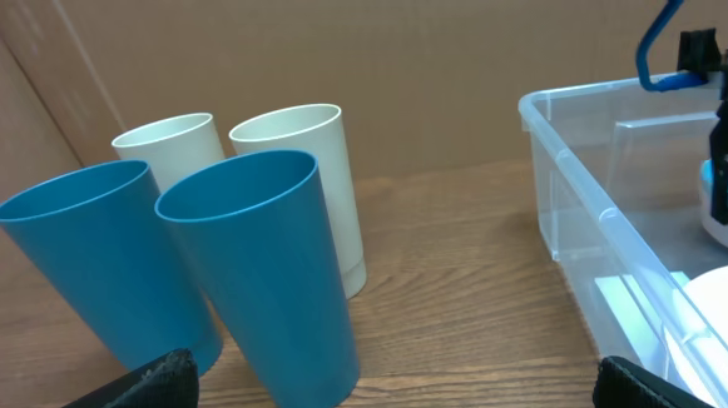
depth reading for the container at pixel <619, 135> - 38.5 cm.
the container at pixel <619, 135> left/right of gripper - Right.
